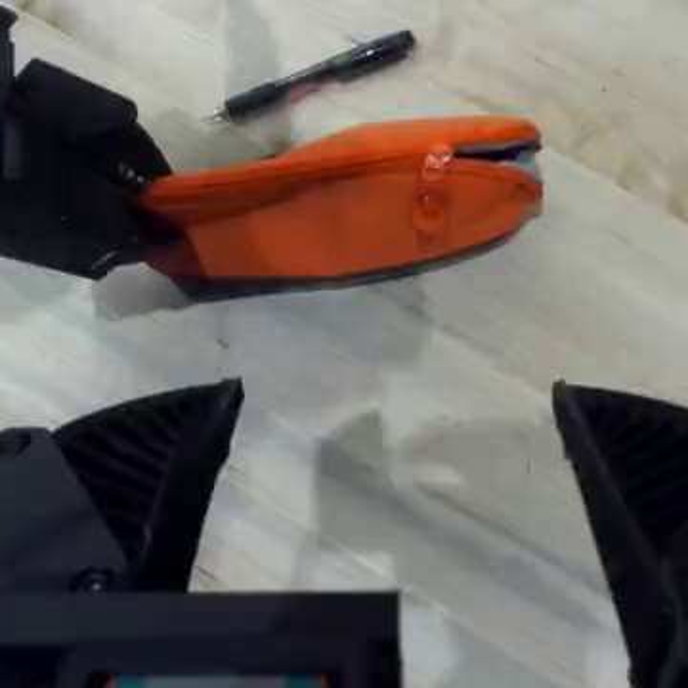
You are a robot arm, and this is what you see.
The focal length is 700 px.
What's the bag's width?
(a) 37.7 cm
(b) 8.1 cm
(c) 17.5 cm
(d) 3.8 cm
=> b
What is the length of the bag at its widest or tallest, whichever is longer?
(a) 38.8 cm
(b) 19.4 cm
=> b
